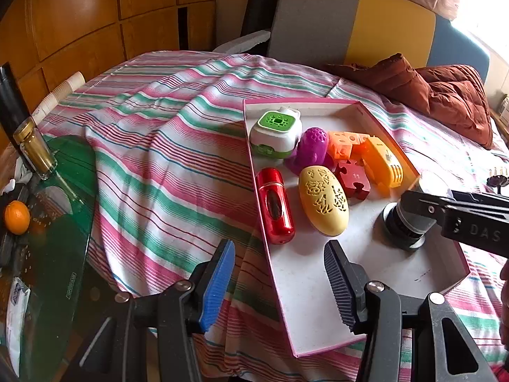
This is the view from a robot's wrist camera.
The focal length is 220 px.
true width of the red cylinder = 24 mm.
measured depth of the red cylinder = 184 mm.
